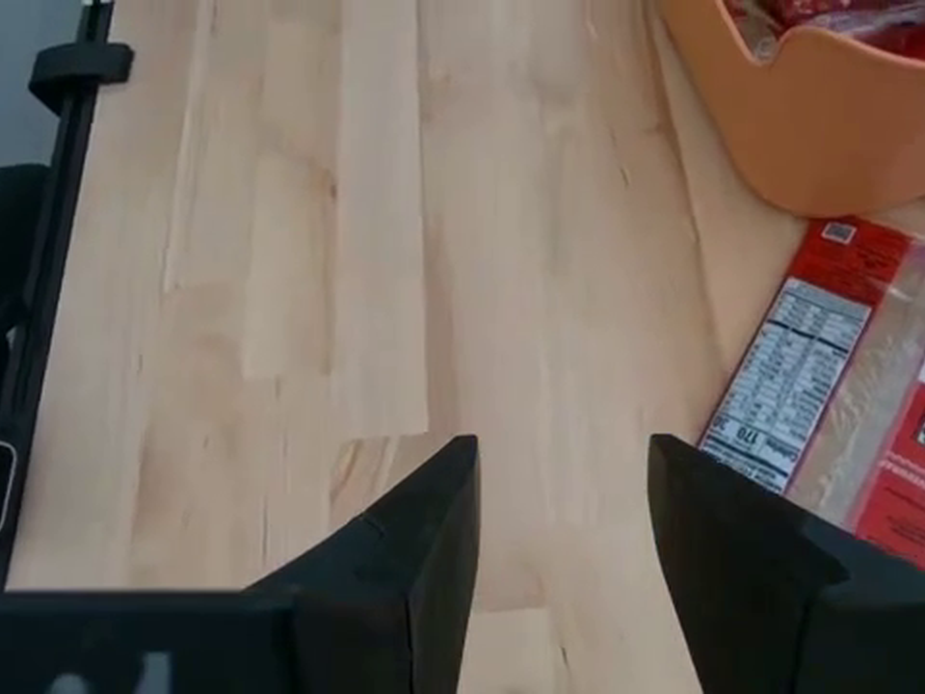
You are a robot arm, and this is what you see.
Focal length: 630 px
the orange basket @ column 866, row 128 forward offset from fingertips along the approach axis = 0.15m
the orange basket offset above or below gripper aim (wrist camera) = 0.05m up
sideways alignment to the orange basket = 0.12m right
